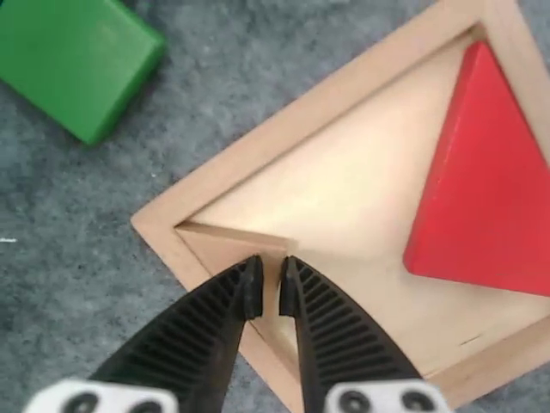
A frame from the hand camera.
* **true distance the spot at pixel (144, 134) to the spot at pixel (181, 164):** 15 mm.
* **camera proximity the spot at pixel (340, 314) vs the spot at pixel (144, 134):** The spot at pixel (340, 314).
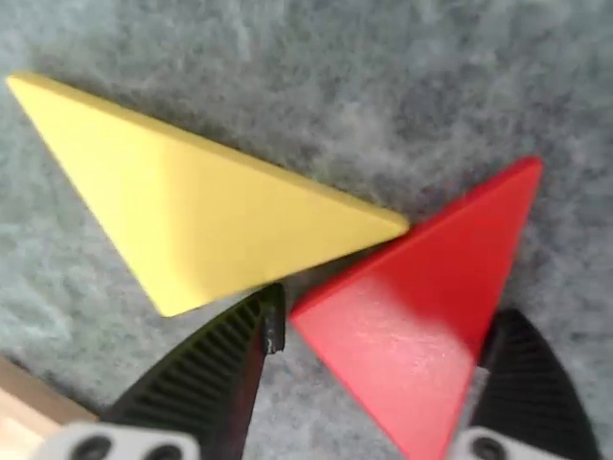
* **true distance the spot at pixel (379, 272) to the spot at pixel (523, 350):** 37 mm.
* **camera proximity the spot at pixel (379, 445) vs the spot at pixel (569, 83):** The spot at pixel (569, 83).
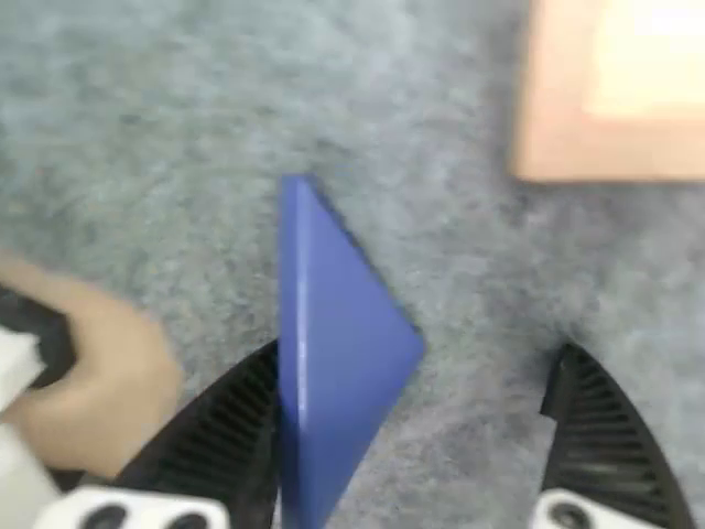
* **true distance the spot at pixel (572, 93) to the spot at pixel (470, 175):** 25 mm.
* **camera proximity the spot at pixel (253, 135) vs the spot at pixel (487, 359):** The spot at pixel (253, 135).
